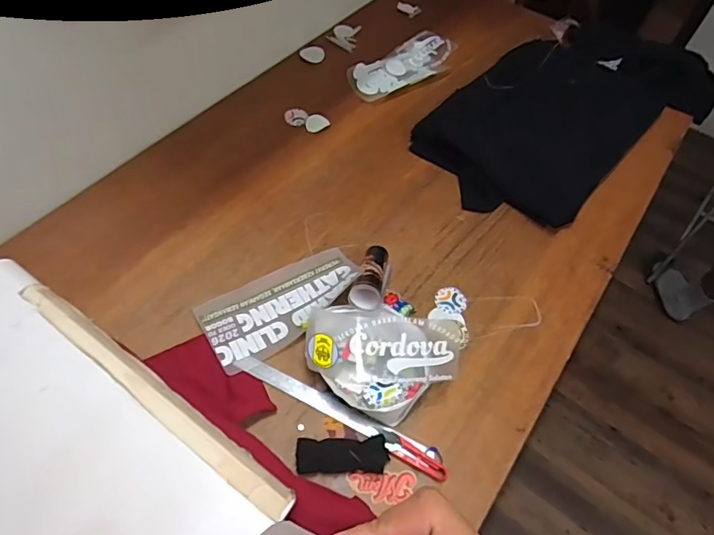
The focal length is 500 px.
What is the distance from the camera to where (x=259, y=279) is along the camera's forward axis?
2.878ft

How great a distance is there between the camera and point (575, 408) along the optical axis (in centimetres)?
160.3

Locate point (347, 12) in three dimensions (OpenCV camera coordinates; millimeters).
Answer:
(-27, -698, 1371)

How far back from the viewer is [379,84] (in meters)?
1.226

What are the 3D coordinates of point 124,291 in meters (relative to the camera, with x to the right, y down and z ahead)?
(-0.403, 0.041, 0.857)

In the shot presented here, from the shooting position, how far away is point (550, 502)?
150.3 cm

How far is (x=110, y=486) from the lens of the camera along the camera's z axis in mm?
518

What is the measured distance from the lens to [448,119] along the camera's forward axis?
1120mm

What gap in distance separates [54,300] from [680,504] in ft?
5.625

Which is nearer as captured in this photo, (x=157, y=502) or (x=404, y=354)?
(x=157, y=502)

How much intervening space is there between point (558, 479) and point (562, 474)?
2.0cm

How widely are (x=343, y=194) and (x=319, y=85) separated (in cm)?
36.7

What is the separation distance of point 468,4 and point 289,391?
129.6cm

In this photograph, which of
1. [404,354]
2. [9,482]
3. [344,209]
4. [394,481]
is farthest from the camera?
[344,209]

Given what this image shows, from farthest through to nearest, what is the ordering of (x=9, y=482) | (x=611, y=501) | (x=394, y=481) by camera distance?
(x=611, y=501), (x=394, y=481), (x=9, y=482)

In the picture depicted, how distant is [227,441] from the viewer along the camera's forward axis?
56.7cm

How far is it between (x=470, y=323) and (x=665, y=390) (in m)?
1.232

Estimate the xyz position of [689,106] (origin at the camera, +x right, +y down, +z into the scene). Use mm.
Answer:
(830, -402, 1267)

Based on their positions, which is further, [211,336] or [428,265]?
[428,265]

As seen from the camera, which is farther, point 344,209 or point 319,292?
point 344,209

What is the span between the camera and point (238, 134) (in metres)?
1.108

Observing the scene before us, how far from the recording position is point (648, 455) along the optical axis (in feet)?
5.118

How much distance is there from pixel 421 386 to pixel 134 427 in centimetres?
40.5
